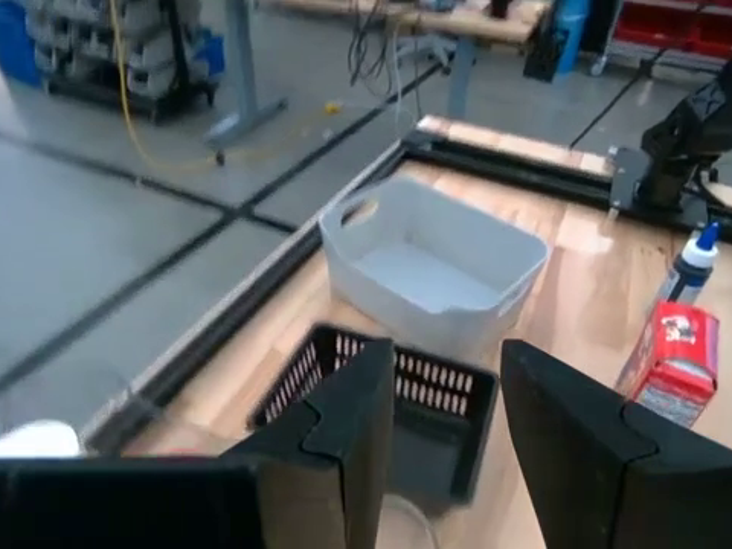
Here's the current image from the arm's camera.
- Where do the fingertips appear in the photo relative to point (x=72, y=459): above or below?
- In the photo, the fingertips are above point (x=72, y=459).
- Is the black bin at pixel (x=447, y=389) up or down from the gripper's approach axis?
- For pointing at the black bin at pixel (x=447, y=389), the required vertical shift in the end effector's frame is down.
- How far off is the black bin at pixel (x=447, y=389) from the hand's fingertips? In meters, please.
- About 0.294 m straight-line.
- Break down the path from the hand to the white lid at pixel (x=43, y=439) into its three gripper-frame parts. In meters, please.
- 0.192 m to the left, 0.104 m down and 0.106 m forward to reach the white lid at pixel (x=43, y=439).
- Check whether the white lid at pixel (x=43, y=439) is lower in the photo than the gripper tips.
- Yes.
